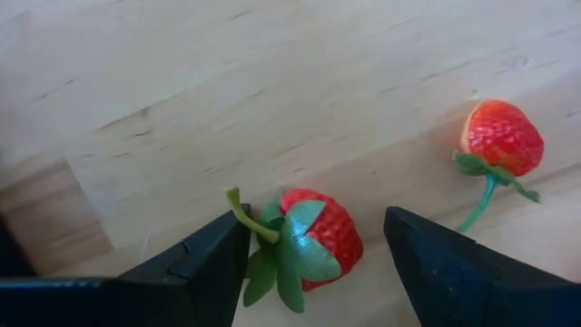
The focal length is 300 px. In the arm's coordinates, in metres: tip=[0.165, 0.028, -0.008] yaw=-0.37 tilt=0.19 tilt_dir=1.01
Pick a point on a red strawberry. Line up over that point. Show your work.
Red strawberry: pixel (313, 244)
Going straight down, the gripper lands at: (320, 217)
Gap right in the picture ≈ -0.005 m
Gap up in the picture ≈ 0.000 m
Picture right, in the arm's axes = (cos(yaw), sin(yaw)) = (cos(-0.37), sin(-0.37)) = (0.932, -0.362)
Picture up, in the arm's axes = (-sin(yaw), cos(yaw)) = (0.362, 0.932)
Move = gap right * picture right + gap up * picture up = -0.005 * (0.932, -0.362) + 0.000 * (0.362, 0.932) = (-0.005, 0.002) m
Goal = tip + move = (0.165, 0.028) + (-0.005, 0.002) = (0.160, 0.030) m
Length of the move = sqrt((-0.005)^2 + 0.002^2) = 0.005 m
Lined up to begin with (within 0.02 m)? 0.005 < 0.02, so yes
